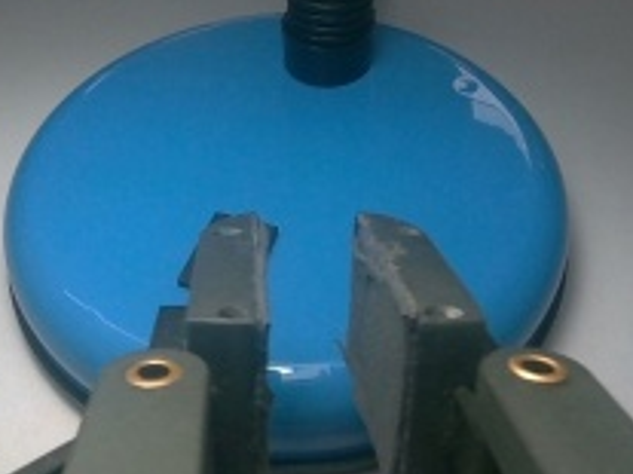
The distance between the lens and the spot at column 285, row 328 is 5 inches.
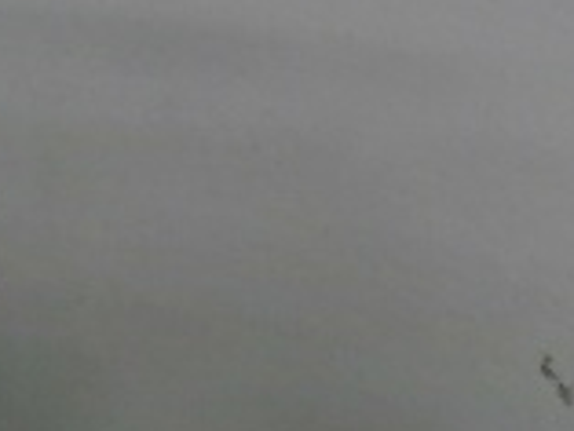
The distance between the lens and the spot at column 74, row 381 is 5 inches.
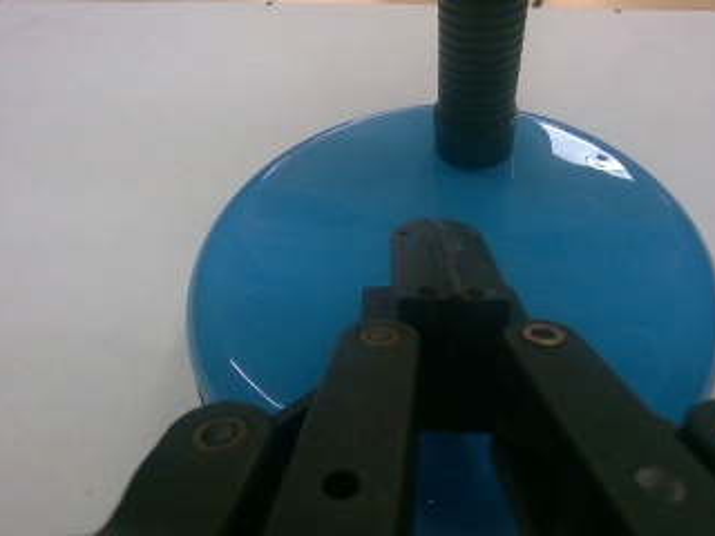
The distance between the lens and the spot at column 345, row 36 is 10 inches.
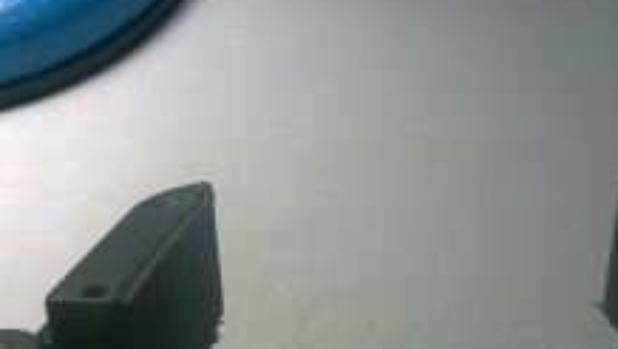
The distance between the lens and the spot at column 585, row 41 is 7 inches.
